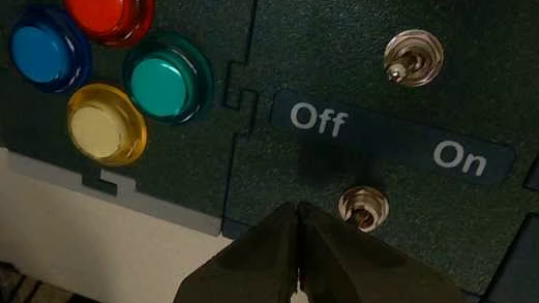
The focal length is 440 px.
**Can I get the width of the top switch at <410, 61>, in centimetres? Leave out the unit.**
1.7

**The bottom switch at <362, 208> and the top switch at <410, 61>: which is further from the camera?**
bottom switch

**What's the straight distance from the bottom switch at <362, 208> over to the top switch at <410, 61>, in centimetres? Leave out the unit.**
5.2

